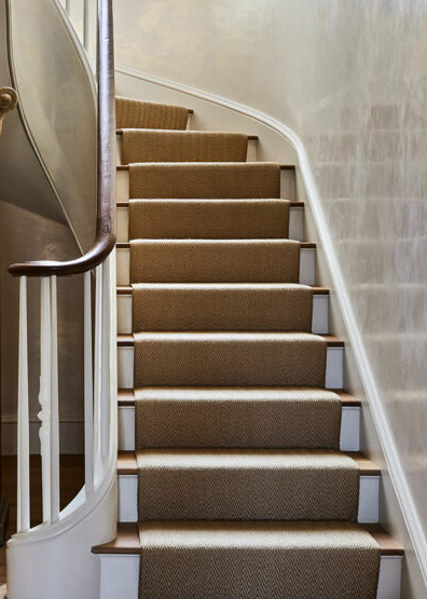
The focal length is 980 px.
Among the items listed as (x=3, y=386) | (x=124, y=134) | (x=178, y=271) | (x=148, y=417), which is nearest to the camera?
(x=148, y=417)

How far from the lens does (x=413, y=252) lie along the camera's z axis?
2.74 meters

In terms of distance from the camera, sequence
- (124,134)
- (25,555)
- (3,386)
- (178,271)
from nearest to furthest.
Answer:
1. (25,555)
2. (178,271)
3. (124,134)
4. (3,386)

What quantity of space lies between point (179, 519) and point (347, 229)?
4.10 ft

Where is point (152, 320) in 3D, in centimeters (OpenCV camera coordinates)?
(-23, 8, 372)

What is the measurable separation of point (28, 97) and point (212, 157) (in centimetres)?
102

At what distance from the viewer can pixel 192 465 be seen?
300 cm

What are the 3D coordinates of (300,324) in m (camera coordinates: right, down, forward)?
(0.33, 0.09, 3.77)

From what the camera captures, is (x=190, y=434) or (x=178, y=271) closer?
(x=190, y=434)

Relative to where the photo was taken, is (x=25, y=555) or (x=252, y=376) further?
(x=252, y=376)

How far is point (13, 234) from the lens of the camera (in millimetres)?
5508

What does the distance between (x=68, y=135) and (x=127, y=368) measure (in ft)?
4.97

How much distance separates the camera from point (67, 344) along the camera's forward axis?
5577 mm

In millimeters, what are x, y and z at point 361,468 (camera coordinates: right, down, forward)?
(453, 519, 3060)

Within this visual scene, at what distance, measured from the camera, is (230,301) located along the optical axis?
12.3 feet

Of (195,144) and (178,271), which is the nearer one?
(178,271)

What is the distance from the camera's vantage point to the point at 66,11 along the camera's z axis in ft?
14.5

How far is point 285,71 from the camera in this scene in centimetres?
469

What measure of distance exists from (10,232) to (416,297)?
3293 millimetres

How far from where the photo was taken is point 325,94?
12.8 ft

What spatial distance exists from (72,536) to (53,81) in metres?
2.47

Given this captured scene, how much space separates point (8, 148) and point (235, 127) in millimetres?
1336

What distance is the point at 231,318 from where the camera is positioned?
3.76 metres
